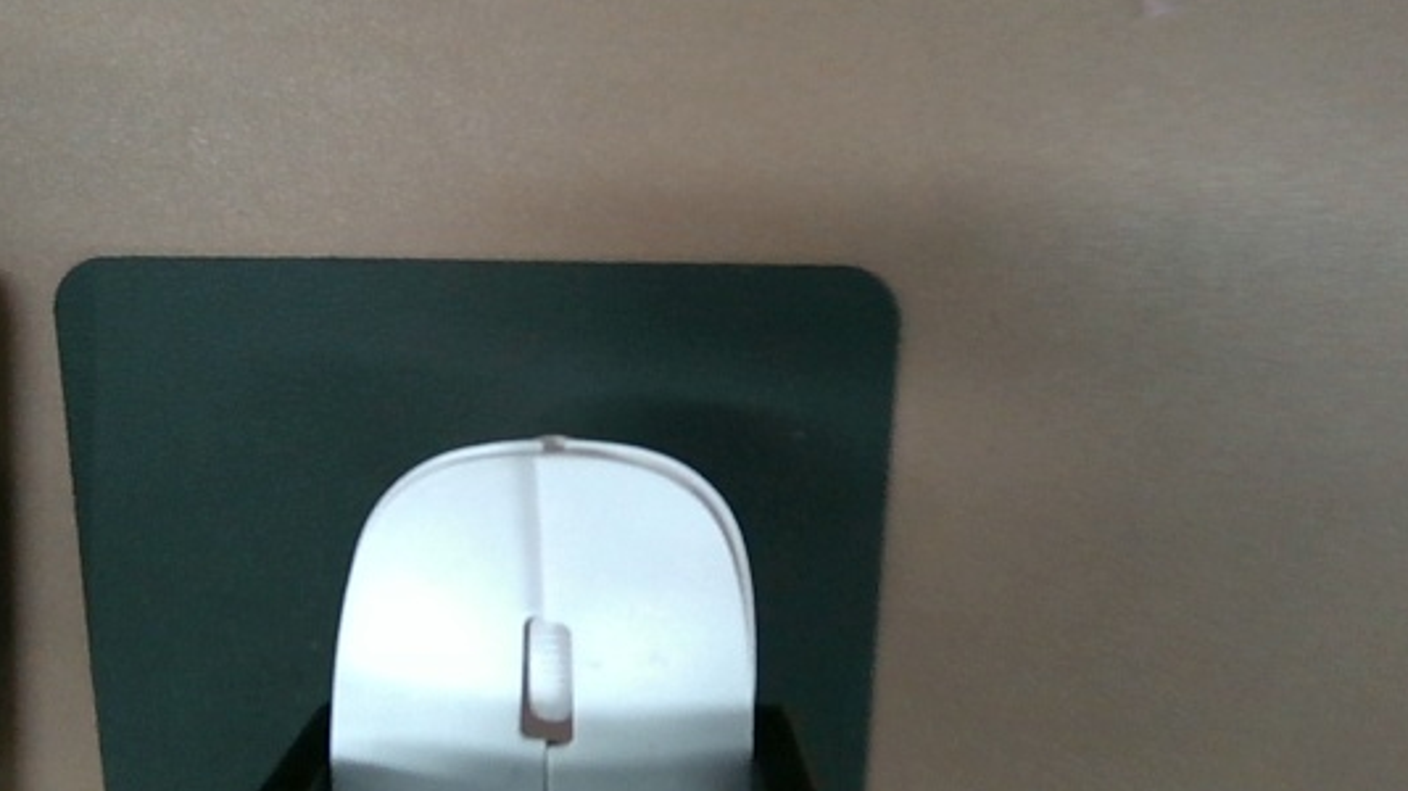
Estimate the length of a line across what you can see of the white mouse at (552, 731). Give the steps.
True span: about 5.4 cm
Opposite edges: (333, 731), (750, 731)
Apparent span = 750 - 333 = 417 px
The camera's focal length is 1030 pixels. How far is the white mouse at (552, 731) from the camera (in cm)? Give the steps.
Depth = focal length * true span / apparent span = 1030 * 5.4 / 417 = 13.3 cm
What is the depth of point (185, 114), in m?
0.19
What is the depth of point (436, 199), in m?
0.19
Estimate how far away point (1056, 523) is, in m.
0.20
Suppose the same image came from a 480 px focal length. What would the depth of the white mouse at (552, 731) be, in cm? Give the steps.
Depth = focal length * true span / apparent span = 480 * 5.4 / 417 = 6.2 cm
